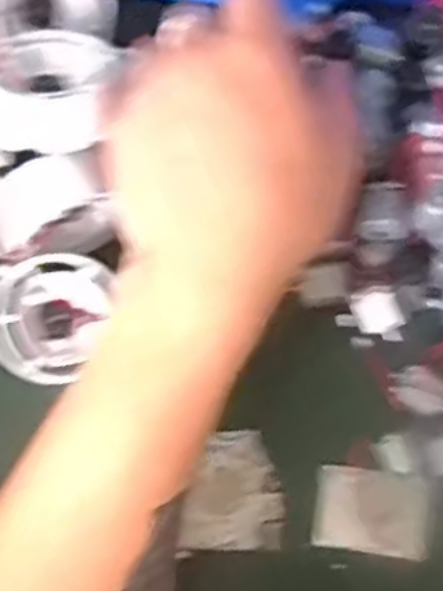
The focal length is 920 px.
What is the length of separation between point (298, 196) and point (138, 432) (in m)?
0.10

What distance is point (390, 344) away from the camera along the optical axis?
0.41 meters

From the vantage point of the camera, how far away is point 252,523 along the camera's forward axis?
39.4 centimetres

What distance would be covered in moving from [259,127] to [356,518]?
0.17 m

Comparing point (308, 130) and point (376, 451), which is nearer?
point (308, 130)

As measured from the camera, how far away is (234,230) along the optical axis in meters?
0.31

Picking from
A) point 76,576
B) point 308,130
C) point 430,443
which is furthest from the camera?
point 430,443

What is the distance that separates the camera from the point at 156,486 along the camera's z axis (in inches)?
12.06

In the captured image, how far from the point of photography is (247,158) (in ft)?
1.05

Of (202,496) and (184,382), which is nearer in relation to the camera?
(184,382)

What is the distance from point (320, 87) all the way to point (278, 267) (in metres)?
0.08

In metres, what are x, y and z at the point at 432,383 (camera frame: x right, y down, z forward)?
(0.091, 0.038, 0.390)

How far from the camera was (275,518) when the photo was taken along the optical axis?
395 millimetres

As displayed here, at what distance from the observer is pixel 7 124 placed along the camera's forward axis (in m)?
0.39

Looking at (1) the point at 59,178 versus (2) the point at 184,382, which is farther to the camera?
(1) the point at 59,178

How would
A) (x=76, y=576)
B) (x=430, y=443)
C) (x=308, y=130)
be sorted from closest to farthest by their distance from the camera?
(x=76, y=576)
(x=308, y=130)
(x=430, y=443)

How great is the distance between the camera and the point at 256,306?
0.31 metres

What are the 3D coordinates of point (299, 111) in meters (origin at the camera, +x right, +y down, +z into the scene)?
(0.028, -0.064, 0.336)

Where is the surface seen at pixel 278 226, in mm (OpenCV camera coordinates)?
(20, -23, 319)

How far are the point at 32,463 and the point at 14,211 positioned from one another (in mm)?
131

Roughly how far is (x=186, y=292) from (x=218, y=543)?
135 millimetres

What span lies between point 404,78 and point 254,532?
8.34 inches

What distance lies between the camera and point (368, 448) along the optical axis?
0.39m
